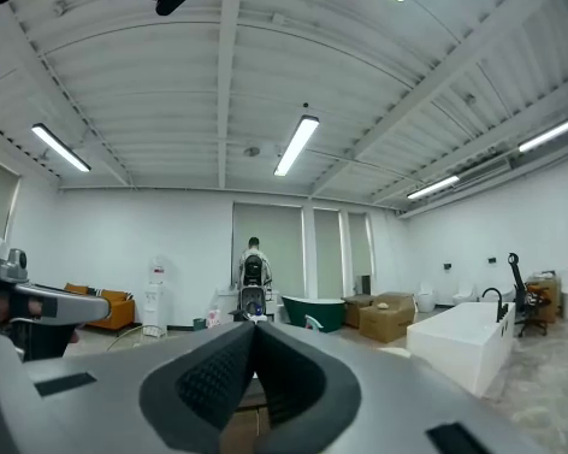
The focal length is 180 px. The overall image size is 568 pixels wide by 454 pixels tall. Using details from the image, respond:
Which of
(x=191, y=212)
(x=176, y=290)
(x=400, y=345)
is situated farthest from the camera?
(x=191, y=212)

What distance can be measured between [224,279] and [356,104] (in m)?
3.330

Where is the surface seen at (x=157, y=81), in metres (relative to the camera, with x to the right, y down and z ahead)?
(-1.178, -1.449, 1.243)

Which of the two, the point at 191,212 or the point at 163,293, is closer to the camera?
the point at 163,293

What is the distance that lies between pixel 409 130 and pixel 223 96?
240.8cm

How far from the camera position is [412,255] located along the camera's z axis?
14.943ft

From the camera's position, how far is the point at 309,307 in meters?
2.888

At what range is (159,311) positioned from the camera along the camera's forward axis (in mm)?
2310

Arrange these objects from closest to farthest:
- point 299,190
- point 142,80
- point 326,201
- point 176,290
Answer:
point 142,80 → point 176,290 → point 299,190 → point 326,201

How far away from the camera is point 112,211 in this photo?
2689 mm

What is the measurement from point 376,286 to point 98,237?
618.5 cm

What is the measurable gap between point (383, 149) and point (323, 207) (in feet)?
6.153

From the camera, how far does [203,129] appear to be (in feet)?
6.728

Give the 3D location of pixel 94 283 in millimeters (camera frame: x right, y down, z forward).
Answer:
(-3562, 1063, 2278)

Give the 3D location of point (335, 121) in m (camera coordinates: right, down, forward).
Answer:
(0.656, -1.310, 2.090)

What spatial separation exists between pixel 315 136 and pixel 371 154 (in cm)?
105.3

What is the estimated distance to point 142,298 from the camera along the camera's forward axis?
255.8cm

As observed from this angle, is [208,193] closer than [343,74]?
No

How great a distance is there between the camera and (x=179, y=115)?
1746 mm

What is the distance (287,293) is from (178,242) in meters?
2.349

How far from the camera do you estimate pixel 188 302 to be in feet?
9.207

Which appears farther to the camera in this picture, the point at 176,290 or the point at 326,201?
the point at 326,201

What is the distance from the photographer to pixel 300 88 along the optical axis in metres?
1.621
